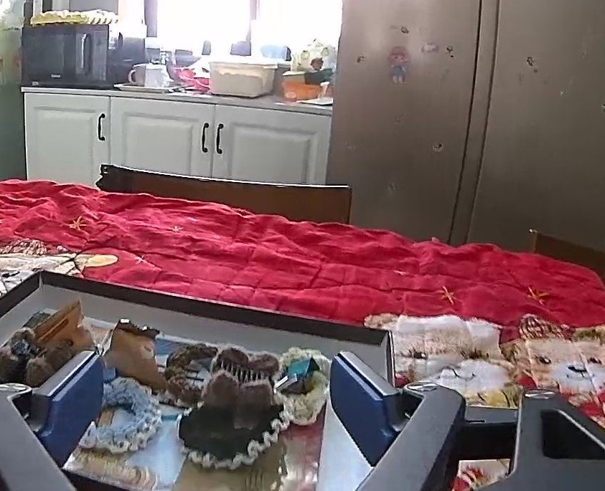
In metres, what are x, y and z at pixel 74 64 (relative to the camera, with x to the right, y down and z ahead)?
(-0.921, -0.750, 1.971)

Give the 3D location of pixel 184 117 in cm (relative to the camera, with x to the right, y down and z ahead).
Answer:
(-43.7, -48.4, 194.8)

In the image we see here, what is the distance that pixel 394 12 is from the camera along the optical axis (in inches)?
53.89

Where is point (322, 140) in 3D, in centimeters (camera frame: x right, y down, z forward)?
(7.6, -37.5, 189.1)

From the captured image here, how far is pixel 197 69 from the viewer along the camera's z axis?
2.142 metres

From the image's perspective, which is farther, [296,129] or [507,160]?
[296,129]

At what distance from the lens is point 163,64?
207.9cm

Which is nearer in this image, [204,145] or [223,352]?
[223,352]

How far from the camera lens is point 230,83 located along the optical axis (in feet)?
6.489

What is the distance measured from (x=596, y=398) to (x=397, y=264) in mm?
302

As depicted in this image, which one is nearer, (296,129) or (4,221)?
(4,221)

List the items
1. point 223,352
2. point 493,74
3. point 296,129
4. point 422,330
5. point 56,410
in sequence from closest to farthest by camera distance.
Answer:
point 56,410 → point 223,352 → point 422,330 → point 493,74 → point 296,129

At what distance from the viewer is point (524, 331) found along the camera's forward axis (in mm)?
514

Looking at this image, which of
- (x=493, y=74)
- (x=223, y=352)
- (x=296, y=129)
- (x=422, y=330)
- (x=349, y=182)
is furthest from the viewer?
(x=296, y=129)

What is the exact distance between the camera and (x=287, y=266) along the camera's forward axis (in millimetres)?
612

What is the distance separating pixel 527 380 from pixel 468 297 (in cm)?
15.3

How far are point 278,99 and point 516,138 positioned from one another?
0.921 metres

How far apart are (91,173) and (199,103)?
57.3cm

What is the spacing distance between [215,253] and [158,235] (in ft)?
0.274

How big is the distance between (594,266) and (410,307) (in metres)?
0.424

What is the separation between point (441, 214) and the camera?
1.527 metres

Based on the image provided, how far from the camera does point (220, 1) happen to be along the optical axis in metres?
2.230

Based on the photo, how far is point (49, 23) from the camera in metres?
1.944
